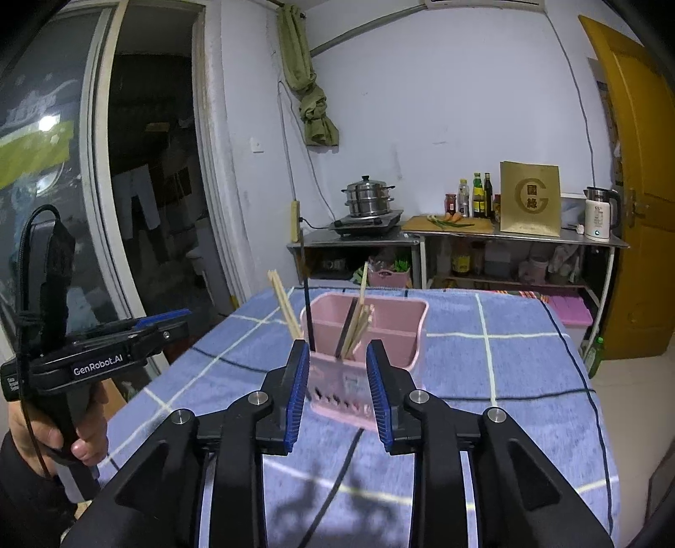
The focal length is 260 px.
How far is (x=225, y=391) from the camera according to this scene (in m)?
0.382

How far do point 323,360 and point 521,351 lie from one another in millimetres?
335

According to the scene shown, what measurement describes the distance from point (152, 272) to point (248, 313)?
9.774 ft

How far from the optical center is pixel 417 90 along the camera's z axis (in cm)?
121.1

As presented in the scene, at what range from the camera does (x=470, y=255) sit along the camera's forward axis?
1.351m

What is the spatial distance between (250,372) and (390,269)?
0.998 m

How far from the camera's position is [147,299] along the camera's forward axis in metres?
2.657

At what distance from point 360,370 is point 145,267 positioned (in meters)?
3.391

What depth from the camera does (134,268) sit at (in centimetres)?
235.9

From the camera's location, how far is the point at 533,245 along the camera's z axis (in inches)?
46.68

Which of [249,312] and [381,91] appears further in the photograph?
[381,91]

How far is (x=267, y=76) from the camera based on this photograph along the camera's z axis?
1143mm

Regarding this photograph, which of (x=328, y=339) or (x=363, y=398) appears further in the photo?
(x=328, y=339)

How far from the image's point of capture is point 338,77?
137.3 centimetres

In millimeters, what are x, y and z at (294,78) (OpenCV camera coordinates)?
(-264, -1295, 1251)

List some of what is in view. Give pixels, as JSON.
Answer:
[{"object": "holder", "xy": [367, 333]}]

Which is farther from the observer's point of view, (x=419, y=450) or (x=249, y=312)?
(x=249, y=312)

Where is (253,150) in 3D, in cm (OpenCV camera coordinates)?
(-43.3, -69.8, 119.3)
